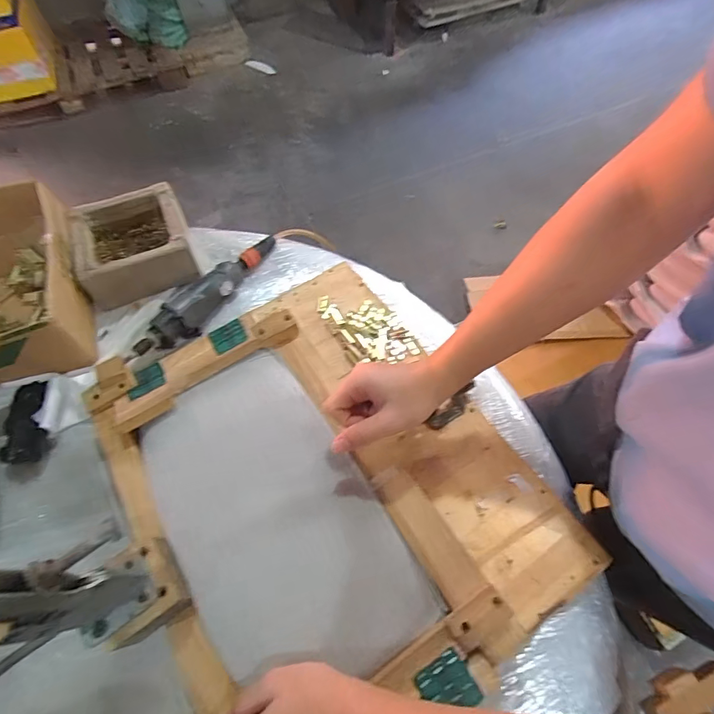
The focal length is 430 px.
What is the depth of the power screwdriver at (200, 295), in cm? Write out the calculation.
Opposite edges: (129, 366), (275, 236)
Actual span across the view ≈ 30.7 cm
Span in the image = sqrt((275 - 129)^2 + (366 - 236)^2) = 195 px
Depth = focal length * actual span / span in the image = 430 * 30.7 / 195 = 67.7 cm
